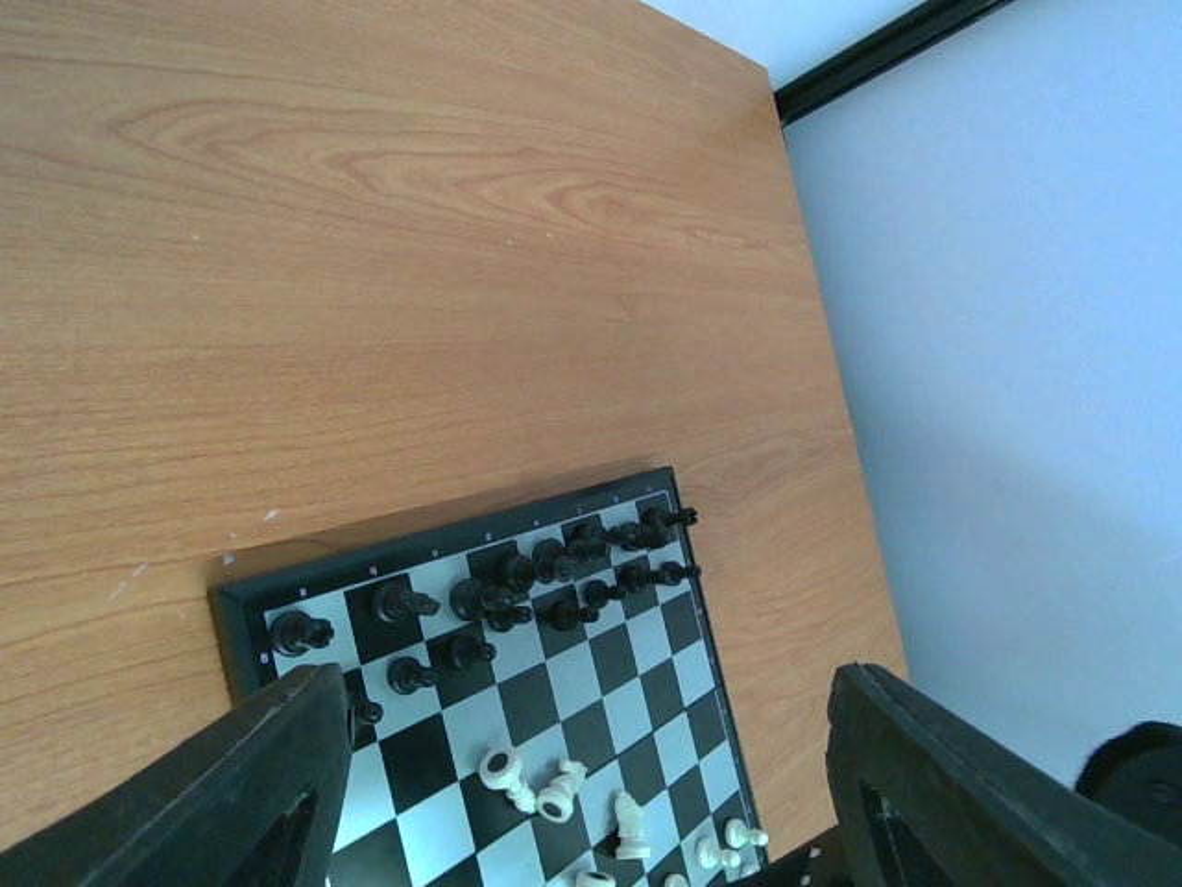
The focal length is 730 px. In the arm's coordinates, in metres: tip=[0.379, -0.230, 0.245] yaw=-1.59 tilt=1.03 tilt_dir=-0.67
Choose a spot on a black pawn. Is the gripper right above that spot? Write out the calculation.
Black pawn: pixel (298, 632)
Going straight down, the gripper lands at: (127, 688)
Gap right in the image ≈ 0.049 m
Gap up in the image ≈ 0.020 m
Image right, in the arm's axes = (cos(yaw), sin(yaw)) = (cos(-1.59), sin(-1.59)) = (-0.019, -1.000)
Image up, in the arm's axes = (-sin(yaw), cos(yaw)) = (1.000, -0.019)
Move = gap right × image right + gap up × image up = 0.049 × (-0.019, -1.000) + 0.020 × (1.000, -0.019) = (0.019, -0.049) m
New position = tip + move = (0.379, -0.230) + (0.019, -0.049) = (0.398, -0.279) m
Length of the move = √(0.019² + (-0.049)²) = 0.053 m
Lined up (within 0.02 m)? 0.053 ≥ 0.02, so no
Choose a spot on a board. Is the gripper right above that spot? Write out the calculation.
Board: pixel (621, 693)
Going straight down, the gripper lands at: (127, 688)
Gap right in the image ≈ 0.236 m
Gap up in the image ≈ -0.003 m
Image right, in the arm's axes = (cos(yaw), sin(yaw)) = (cos(-1.59), sin(-1.59)) = (-0.019, -1.000)
Image up, in the arm's axes = (-sin(yaw), cos(yaw)) = (1.000, -0.019)
Move = gap right × image right + gap up × image up = 0.236 × (-0.019, -1.000) + (-0.003) × (1.000, -0.019) = (-0.007, -0.236) m
New position = tip + move = (0.379, -0.230) + (-0.007, -0.236) = (0.372, -0.466) m
Length of the move = √((-0.007)² + (-0.236)²) = 0.236 m
Lined up (within 0.02 m)? 0.236 ≥ 0.02, so no
